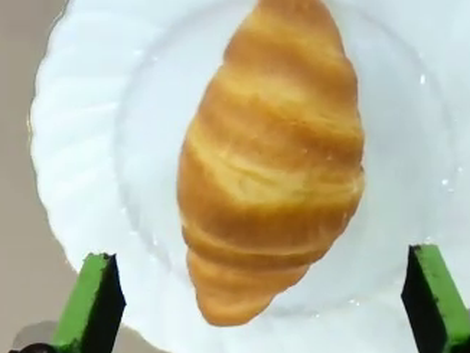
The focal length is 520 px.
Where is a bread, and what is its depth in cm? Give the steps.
Position in the image: (271, 156)
Endpoints: (180, 153), (362, 153)
Size in pixels = 362 - 180 = 182 px
Physical size ≈ 6.5 cm
Depth = focal length · physical size / size in pixels = 520 · 6.5 / 182 = 18.6 cm
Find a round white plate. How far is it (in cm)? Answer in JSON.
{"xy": [450, 94], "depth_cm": 18.7}
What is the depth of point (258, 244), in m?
0.18
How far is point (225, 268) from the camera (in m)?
0.20
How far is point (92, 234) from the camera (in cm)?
23.5
